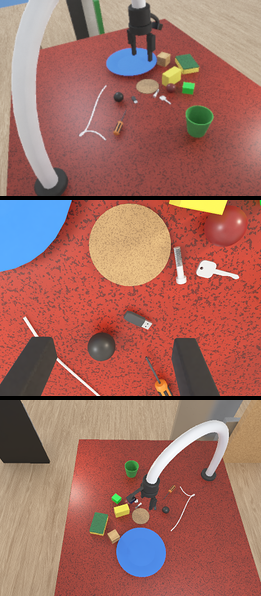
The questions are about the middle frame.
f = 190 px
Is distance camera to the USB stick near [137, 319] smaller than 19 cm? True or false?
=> False
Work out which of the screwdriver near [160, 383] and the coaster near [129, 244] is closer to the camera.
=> The coaster
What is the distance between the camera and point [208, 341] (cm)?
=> 29.6 cm
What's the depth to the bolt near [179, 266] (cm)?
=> 23.0 cm
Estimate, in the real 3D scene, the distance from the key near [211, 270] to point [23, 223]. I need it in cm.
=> 22.2 cm
